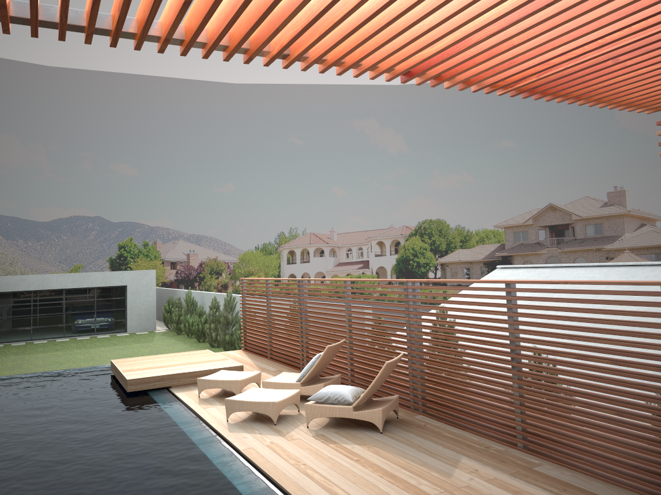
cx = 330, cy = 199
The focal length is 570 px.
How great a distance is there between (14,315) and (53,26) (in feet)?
82.3

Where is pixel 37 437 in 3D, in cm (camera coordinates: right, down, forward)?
(-366, 298, 713)

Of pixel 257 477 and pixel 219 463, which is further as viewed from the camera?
pixel 219 463

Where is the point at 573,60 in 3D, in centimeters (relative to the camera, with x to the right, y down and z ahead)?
(141, -81, 330)

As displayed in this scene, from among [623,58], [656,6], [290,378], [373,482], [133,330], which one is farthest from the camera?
[133,330]

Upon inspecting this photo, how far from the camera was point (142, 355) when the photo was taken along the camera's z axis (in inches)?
714

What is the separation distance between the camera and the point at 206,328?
19.2 m

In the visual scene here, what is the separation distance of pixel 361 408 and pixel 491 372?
1658mm

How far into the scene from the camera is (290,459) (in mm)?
5893

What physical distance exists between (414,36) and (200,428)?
20.1ft

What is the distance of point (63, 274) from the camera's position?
24763 millimetres

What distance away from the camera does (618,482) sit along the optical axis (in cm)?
489

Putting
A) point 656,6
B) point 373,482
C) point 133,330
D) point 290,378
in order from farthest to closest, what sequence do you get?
point 133,330 → point 290,378 → point 373,482 → point 656,6

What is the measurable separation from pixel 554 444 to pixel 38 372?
10.6 metres

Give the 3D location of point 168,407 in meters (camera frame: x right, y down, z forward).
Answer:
(-2.39, 3.07, 8.42)

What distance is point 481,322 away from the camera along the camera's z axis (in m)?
14.6

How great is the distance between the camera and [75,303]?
25.0 m

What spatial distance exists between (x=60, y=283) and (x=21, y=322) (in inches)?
83.4

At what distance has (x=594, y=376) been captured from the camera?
16.9 feet

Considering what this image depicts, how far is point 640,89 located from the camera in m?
3.88

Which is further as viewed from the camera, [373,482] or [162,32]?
[373,482]

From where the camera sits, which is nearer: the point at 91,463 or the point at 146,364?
the point at 91,463

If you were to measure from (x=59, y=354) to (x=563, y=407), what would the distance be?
1838 cm
